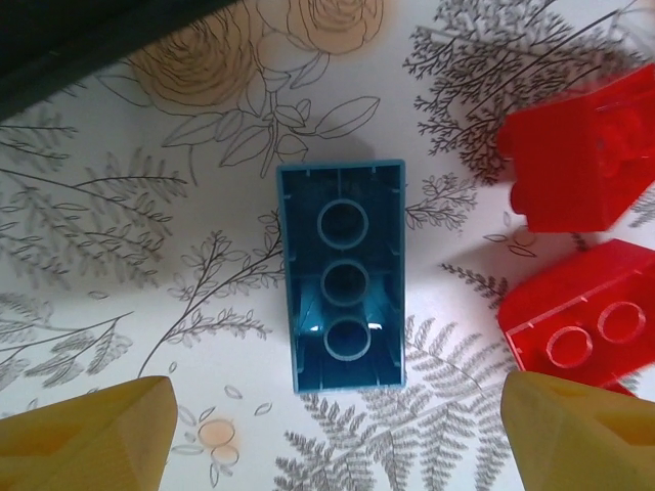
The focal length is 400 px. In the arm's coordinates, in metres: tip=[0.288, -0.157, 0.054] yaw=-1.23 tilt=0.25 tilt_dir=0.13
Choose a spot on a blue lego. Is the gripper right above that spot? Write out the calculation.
Blue lego: at (343, 276)
Spot straight below the gripper: (334, 358)
Offset right in the picture ≈ 0.003 m
Offset up in the picture ≈ 0.022 m
Picture right, in the arm's axes = (cos(yaw), sin(yaw)) = (cos(-1.23), sin(-1.23)) = (0.334, -0.942)
Picture up, in the arm's axes = (-sin(yaw), cos(yaw)) = (0.942, 0.334)
Move = offset right × picture right + offset up × picture up = 0.003 × (0.334, -0.942) + 0.022 × (0.942, 0.334) = (0.022, 0.005) m
Goal = tip + move = (0.288, -0.157) + (0.022, 0.005) = (0.310, -0.152) m
Length of the move = √(0.022² + 0.005²) = 0.023 m
Lined up (within 0.02 m)? 0.023 ≥ 0.02, so no
